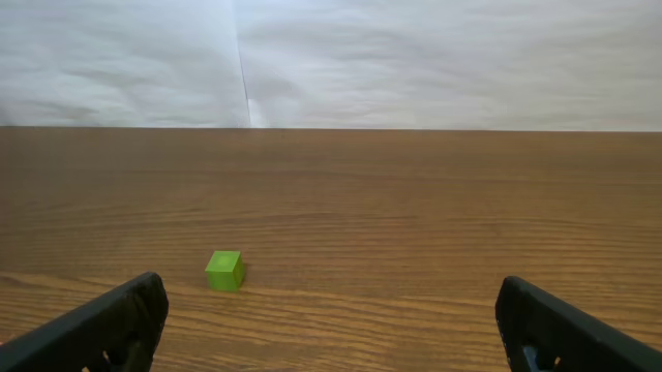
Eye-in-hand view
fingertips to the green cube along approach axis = 16.2 cm
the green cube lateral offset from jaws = Left by 9.9 cm
